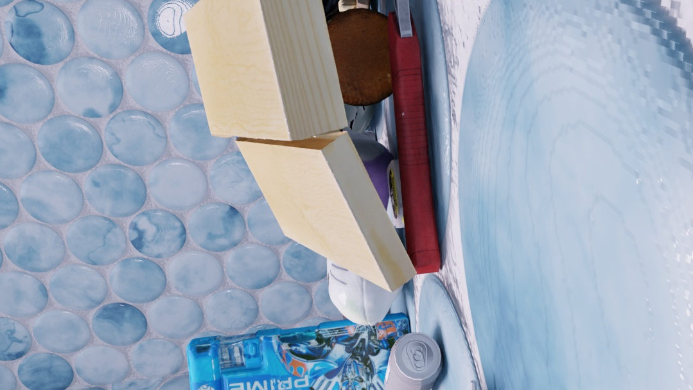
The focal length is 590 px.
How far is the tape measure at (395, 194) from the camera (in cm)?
56.1
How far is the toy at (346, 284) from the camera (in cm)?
64.5
